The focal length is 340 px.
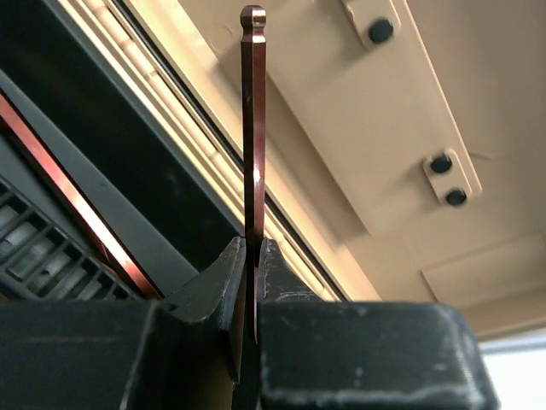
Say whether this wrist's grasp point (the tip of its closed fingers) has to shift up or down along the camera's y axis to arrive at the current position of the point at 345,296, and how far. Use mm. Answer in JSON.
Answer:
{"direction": "down", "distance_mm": 56}

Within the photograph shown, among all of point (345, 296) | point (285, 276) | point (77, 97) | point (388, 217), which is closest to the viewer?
point (285, 276)

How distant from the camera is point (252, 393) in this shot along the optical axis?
0.183 meters

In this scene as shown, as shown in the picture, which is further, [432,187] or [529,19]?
[432,187]

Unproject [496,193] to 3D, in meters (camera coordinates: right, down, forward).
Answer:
(0.169, -0.011, 0.245)

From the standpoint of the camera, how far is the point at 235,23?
20.8cm

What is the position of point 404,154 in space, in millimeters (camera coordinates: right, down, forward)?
(92, -36, 221)

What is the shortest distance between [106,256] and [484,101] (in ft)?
0.815

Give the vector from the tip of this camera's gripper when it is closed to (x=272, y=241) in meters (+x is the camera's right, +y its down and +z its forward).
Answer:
(0.008, -0.003, -0.009)

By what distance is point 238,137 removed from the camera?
0.731 feet

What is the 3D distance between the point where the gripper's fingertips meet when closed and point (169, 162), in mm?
81

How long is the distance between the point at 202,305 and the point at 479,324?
0.306 m

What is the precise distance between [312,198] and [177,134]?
117 mm

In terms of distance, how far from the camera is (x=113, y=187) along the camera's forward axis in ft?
0.670

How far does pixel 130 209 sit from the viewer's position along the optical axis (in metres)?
0.209

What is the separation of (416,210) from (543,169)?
3.44 inches

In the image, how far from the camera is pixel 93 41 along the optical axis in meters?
0.173

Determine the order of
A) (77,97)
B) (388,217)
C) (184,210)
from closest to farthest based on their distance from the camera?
(77,97), (184,210), (388,217)

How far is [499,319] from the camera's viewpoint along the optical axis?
0.930 feet

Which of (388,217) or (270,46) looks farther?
(388,217)

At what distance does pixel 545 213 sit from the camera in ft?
0.792

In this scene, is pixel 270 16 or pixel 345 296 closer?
pixel 270 16

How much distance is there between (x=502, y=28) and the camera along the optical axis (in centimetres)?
18.7

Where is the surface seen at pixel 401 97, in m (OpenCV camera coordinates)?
(0.082, -0.067, 0.202)

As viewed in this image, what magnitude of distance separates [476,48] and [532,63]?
3.3 centimetres

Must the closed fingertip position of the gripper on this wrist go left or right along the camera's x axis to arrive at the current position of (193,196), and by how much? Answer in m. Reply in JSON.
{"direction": "left", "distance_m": 0.040}

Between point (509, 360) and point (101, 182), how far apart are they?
0.343 meters
